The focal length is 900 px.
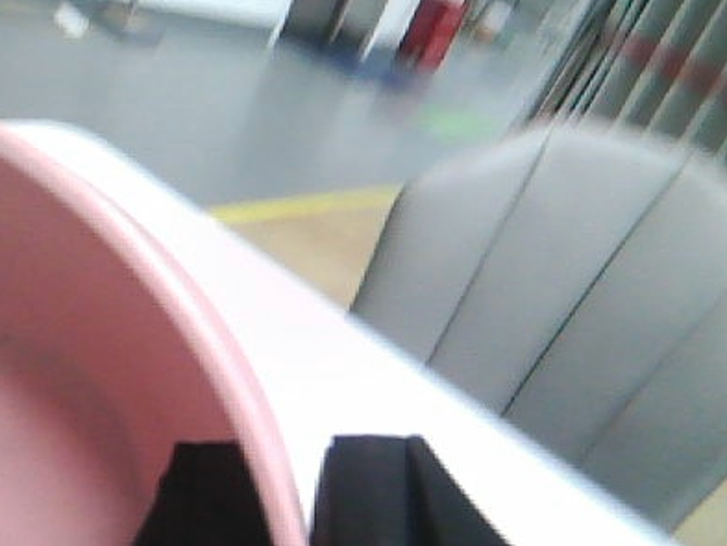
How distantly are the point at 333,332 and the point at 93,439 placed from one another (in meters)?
0.541

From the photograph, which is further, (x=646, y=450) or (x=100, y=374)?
(x=646, y=450)

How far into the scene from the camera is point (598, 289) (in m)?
1.093

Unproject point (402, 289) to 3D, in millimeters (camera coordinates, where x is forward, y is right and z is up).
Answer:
(1093, 46, -20)

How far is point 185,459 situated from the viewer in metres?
0.116

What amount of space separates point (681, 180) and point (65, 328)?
1.028 m

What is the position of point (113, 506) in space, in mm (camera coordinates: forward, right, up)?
(157, -44, -41)

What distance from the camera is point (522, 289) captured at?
1.110 m

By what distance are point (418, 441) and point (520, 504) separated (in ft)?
1.679

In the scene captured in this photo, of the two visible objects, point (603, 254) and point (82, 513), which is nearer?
point (82, 513)

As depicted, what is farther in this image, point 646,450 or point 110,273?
point 646,450

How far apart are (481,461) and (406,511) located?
53.6 cm

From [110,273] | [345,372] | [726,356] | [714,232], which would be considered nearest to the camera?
[110,273]

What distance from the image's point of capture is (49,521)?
159mm

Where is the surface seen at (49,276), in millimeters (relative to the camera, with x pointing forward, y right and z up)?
(144, -51, -1)

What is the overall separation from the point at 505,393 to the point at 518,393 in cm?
1.5

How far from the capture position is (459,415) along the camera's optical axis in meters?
0.669

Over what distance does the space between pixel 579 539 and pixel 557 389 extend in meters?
0.512

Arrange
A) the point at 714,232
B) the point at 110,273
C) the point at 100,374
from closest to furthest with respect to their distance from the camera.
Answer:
the point at 110,273 < the point at 100,374 < the point at 714,232

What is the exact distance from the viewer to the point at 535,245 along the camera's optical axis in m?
1.100

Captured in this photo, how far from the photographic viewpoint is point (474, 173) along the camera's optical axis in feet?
3.509

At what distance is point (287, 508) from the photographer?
0.102 metres

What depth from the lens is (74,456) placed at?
15.9cm
